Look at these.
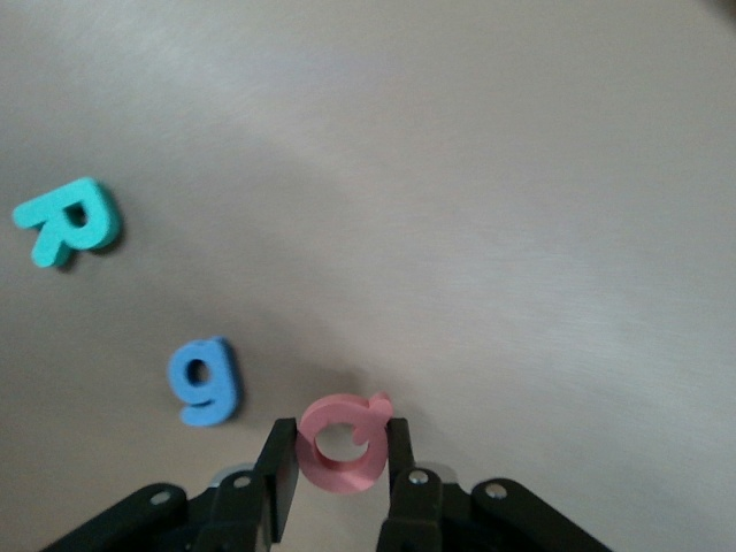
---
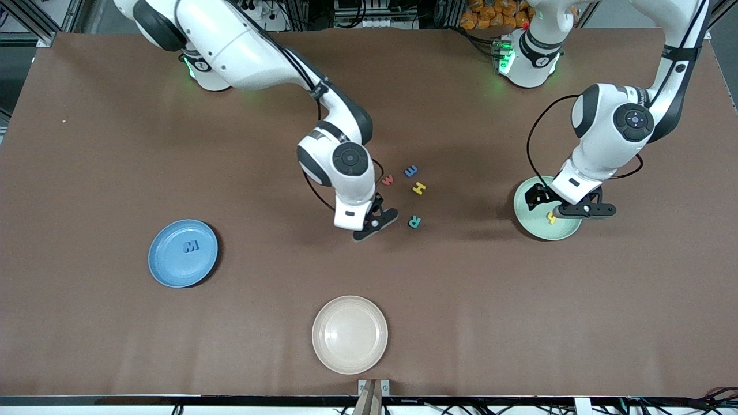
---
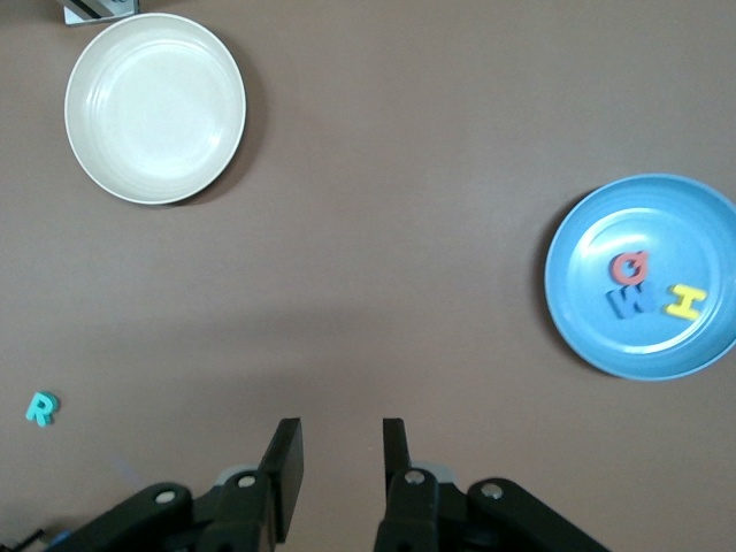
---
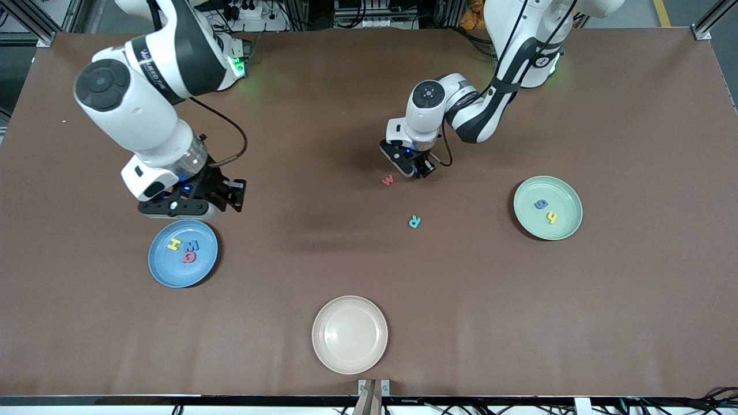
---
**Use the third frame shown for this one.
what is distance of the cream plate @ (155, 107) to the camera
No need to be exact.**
0.48 meters

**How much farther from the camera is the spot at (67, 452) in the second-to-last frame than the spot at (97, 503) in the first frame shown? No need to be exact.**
0.32 meters

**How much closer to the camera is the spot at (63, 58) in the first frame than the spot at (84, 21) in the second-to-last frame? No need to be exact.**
0.31 meters

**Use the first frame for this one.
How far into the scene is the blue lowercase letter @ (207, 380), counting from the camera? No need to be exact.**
0.18 meters

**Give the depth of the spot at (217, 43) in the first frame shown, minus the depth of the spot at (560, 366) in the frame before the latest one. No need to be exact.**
-0.28 meters

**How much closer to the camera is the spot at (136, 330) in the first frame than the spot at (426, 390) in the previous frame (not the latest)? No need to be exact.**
0.29 meters

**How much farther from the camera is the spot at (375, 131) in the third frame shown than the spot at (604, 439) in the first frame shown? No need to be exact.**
0.28 meters

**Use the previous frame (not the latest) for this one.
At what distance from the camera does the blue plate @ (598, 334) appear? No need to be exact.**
0.44 meters

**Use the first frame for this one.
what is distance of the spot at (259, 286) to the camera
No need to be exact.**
0.18 meters

